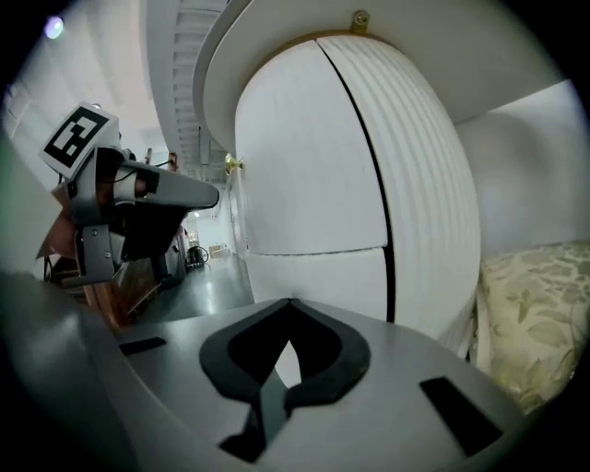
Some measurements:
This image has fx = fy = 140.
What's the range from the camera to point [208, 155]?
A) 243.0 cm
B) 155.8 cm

A)

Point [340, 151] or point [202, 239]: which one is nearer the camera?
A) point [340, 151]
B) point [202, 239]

A)

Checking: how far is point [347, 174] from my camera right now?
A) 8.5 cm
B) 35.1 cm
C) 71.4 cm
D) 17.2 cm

A)

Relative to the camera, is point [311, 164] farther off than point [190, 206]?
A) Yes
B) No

B)

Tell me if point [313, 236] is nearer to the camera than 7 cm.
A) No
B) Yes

A)

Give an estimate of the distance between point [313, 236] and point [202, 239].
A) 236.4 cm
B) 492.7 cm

B)

